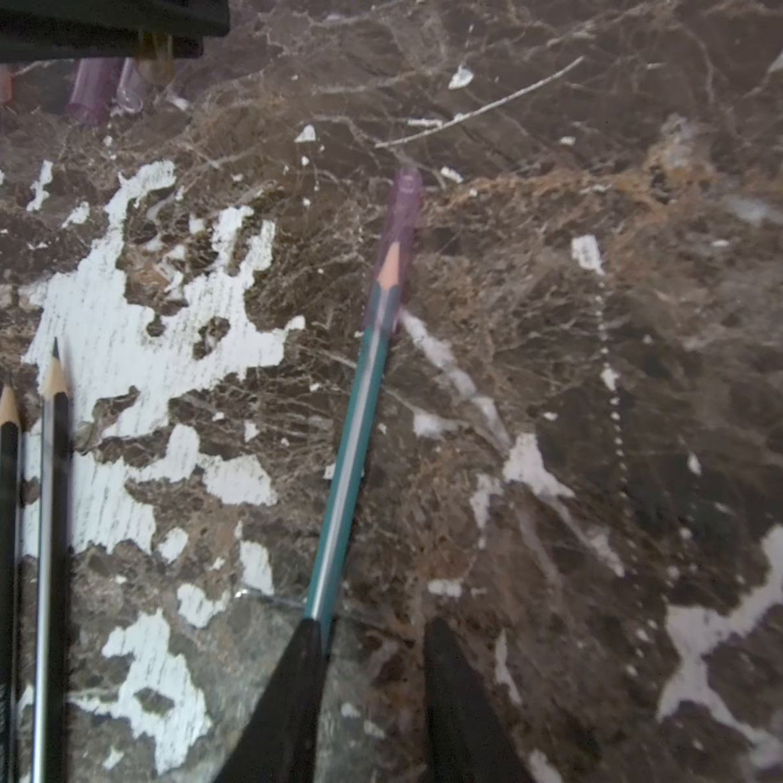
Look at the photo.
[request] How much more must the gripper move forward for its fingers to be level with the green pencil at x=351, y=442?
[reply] 0.036 metres
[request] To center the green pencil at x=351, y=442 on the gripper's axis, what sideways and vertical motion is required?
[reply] left 0.005 metres; up 0.025 metres
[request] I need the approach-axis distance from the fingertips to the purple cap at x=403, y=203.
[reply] 0.079 metres
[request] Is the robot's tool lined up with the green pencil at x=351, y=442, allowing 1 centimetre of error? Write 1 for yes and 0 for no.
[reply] 0
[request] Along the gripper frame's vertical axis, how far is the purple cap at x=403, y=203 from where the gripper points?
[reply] up 0.077 metres
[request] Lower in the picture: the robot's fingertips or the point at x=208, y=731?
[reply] the point at x=208, y=731
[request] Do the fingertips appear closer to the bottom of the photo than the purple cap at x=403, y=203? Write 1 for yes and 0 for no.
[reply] 1
